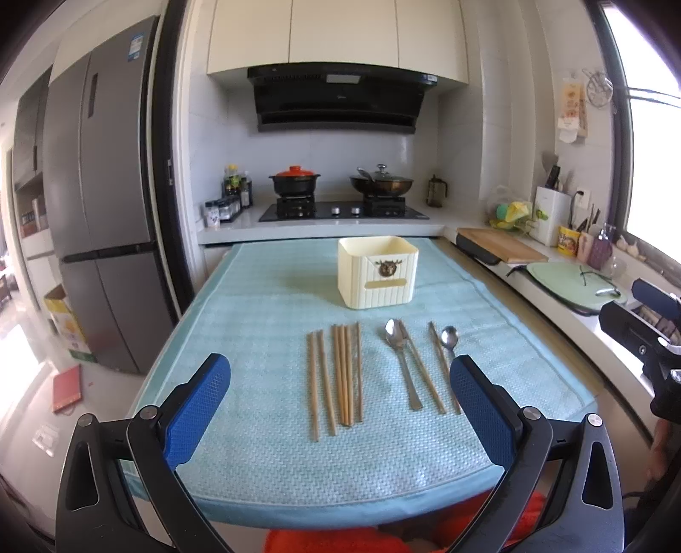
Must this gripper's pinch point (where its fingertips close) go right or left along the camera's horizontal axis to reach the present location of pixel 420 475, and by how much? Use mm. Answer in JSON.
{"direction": "right", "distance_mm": 97}

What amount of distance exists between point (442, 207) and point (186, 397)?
1.578 m

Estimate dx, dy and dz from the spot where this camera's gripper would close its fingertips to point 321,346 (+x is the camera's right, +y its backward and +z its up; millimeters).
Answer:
(-30, -328, -80)

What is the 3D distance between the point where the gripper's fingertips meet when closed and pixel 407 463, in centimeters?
23.1

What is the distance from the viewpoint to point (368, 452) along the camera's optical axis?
0.269 metres

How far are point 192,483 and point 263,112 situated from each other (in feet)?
4.740

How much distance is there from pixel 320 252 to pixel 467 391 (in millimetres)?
804

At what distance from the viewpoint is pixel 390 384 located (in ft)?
1.224

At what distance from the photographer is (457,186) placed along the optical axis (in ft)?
4.069

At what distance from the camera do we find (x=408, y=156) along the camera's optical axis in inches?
55.83

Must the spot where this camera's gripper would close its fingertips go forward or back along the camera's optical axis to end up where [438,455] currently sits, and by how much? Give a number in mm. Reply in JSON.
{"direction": "forward", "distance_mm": 124}

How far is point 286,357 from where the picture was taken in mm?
432

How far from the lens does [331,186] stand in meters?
1.465

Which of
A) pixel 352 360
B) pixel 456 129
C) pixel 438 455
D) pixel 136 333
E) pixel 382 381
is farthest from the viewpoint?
pixel 456 129

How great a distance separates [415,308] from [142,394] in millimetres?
572

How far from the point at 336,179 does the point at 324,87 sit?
55.4cm

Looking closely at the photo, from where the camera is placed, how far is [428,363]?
0.415m

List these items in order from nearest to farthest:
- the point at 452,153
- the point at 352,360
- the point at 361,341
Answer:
1. the point at 352,360
2. the point at 361,341
3. the point at 452,153

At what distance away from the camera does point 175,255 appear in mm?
886

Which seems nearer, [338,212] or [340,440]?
[340,440]

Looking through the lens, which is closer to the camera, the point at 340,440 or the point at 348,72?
the point at 340,440

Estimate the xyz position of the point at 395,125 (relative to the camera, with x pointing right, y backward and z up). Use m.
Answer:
(0.315, -1.248, 0.864)

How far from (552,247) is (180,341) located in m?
1.336

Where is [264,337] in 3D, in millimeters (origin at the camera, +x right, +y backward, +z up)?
(-141, -480, -106)

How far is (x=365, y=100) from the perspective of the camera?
3.653 feet

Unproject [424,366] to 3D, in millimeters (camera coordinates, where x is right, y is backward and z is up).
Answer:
(141, -399, -139)

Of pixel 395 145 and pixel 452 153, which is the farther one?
pixel 395 145
